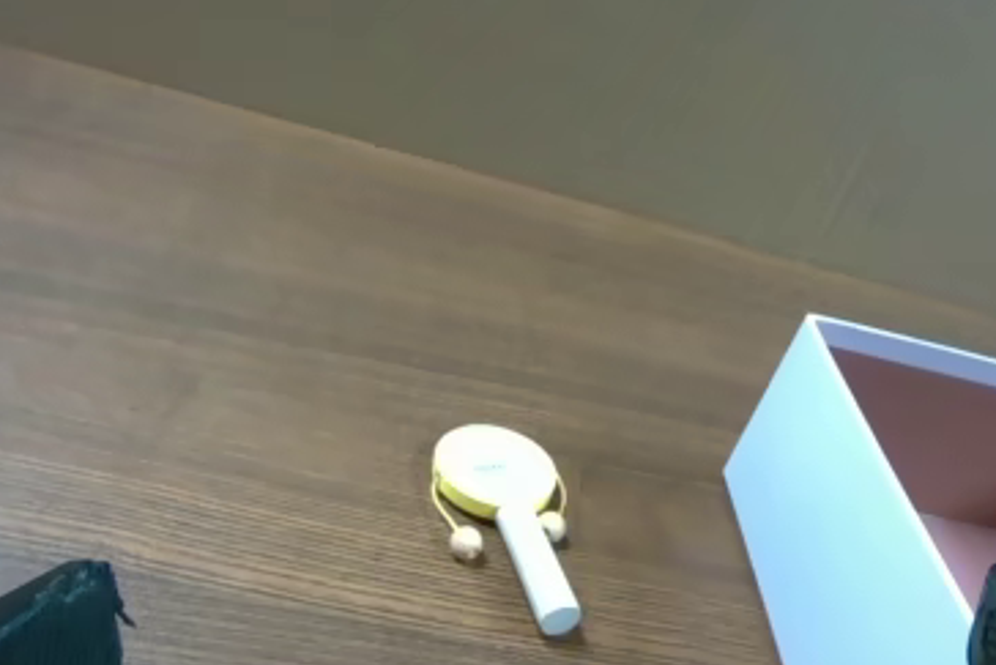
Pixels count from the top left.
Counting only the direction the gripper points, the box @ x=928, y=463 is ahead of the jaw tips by 25.9 cm.
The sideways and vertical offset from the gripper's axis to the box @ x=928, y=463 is 17.1 cm to the right and 17.7 cm down.
